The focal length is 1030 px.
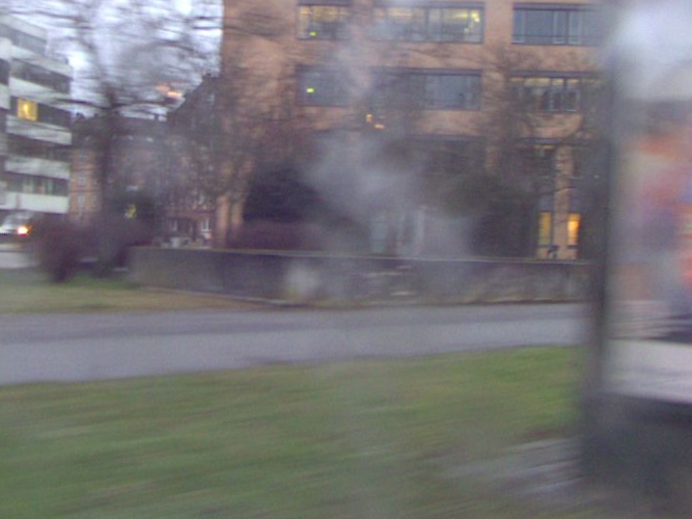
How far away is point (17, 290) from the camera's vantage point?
16227 millimetres

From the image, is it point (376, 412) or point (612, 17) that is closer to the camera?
point (612, 17)

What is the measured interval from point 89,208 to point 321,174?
22.7ft

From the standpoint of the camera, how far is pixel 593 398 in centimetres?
651

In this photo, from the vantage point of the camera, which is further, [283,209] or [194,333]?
[283,209]

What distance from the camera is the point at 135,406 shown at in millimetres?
6964

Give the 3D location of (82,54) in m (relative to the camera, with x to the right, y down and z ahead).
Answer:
(-4.85, -3.65, 18.54)

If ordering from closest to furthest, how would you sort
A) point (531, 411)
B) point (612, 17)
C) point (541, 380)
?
point (612, 17) → point (531, 411) → point (541, 380)

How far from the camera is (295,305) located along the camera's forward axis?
1687 cm

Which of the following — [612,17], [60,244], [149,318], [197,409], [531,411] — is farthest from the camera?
[60,244]

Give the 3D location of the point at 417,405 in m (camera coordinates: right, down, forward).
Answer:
(0.52, 1.06, 7.98)

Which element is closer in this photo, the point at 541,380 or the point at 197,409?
the point at 197,409

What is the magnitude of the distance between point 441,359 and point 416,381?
1.50 m

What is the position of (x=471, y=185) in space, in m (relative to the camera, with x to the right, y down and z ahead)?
(3.58, -2.08, 31.06)

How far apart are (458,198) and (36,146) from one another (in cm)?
1530

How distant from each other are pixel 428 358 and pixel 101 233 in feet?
37.9

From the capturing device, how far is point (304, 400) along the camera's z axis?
7878 millimetres

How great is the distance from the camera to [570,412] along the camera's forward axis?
7.60 meters

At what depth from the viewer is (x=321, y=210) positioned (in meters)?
27.0

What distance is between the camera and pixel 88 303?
566 inches

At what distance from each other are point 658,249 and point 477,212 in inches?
1182

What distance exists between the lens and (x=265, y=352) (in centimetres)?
1049

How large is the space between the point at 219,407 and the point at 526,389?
3.19 meters
